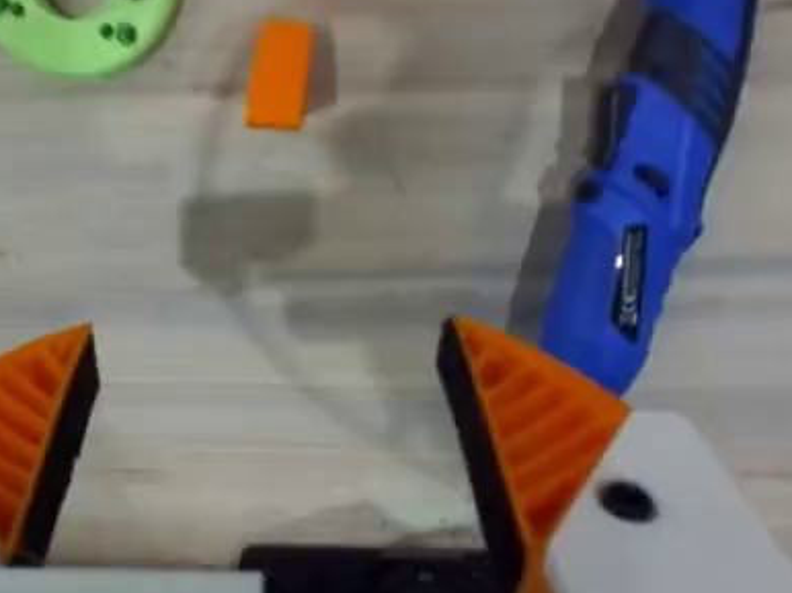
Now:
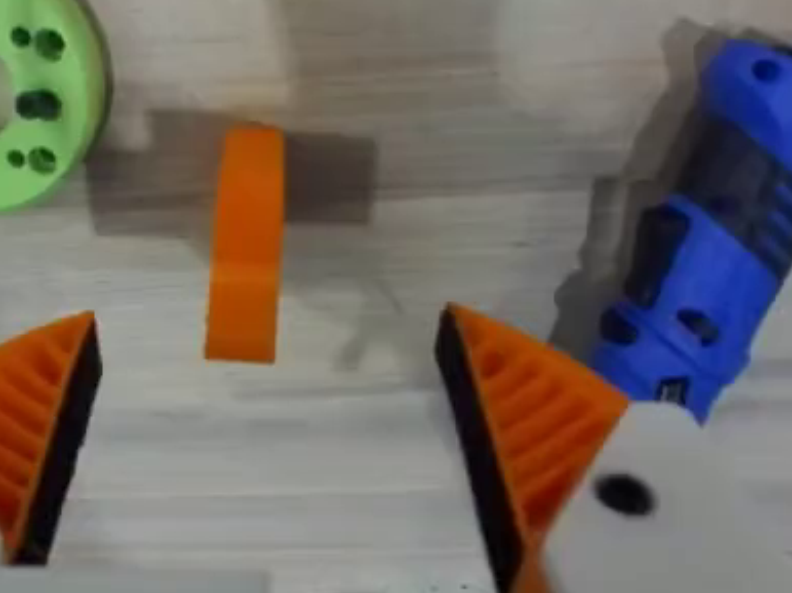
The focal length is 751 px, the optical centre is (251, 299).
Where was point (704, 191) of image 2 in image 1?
[647, 63]
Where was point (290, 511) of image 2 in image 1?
[306, 405]
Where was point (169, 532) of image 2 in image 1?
[194, 424]
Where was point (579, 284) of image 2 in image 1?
[556, 175]
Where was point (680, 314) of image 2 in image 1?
[636, 170]
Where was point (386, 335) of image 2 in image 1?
[395, 220]
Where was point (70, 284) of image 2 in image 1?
[134, 161]
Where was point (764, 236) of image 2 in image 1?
[697, 98]
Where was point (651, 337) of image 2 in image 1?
[614, 192]
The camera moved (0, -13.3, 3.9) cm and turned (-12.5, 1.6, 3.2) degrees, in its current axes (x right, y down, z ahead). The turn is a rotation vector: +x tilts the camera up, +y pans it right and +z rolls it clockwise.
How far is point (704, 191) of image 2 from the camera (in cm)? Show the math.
In image 1: (647, 63)
Lens distortion: small
Without the rotation = (647, 63) rotated by (12.5, -1.6, -3.2) degrees = (640, -153)
Parallax in y = -153 - 191 = -344 px
Pixels from centre = -153 - 299 = -452 px
Depth = (focal length * move down - pixels from centre * move ahead) / parallax = (751 * (-13.3) - (-452) * 3.9) / (-344) = (-9988.3 - (-1762.8)) / (-344) = -8225.5 / (-344) = 23.9 cm
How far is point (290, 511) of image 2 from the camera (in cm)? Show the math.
In image 1: (306, 405)
Lens distortion: small
Without the rotation = (306, 405) rotated by (12.5, -1.6, -3.2) degrees = (286, 238)
Parallax in y = 238 - 511 = -273 px
Pixels from centre = 238 - 299 = -61 px
Depth = (focal length * move down - pixels from centre * move ahead) / parallax = (751 * (-13.3) - (-61) * 3.9) / (-273) = (-9988.3 - (-237.9)) / (-273) = -9750.4 / (-273) = 35.7 cm
